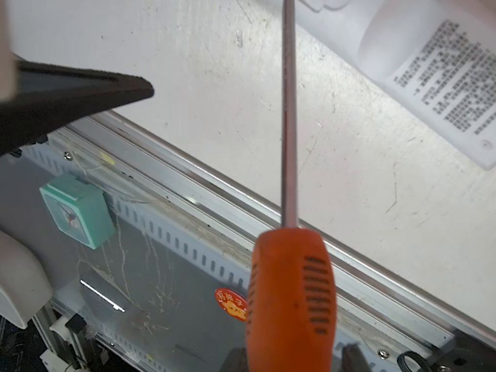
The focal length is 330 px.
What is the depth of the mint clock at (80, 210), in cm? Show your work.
True size ≈ 8.1 cm
Opposite edges: (61, 174), (99, 246)
Size in pixels = sqrt((99 - 61)^2 + (246 - 174)^2) = 81 px
Distance = focal length * true size / size in pixels = 330 * 8.1 / 81 = 33.0 cm
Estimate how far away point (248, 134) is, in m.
0.229
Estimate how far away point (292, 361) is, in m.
0.072
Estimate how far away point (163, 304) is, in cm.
43.0
